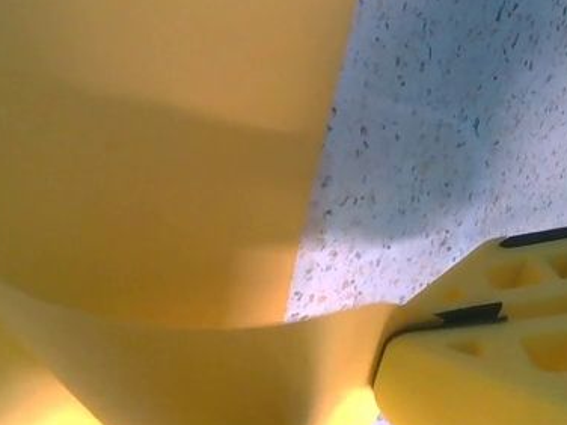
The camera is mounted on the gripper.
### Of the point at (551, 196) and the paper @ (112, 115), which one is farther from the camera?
the point at (551, 196)

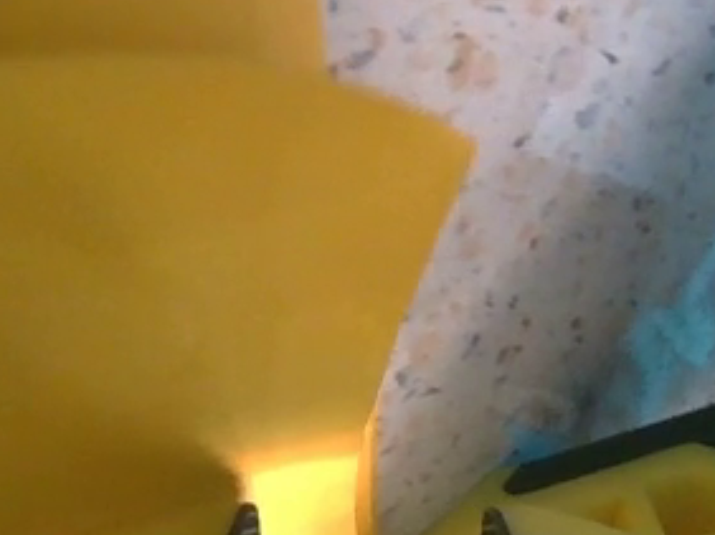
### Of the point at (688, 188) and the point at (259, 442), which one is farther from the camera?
the point at (688, 188)

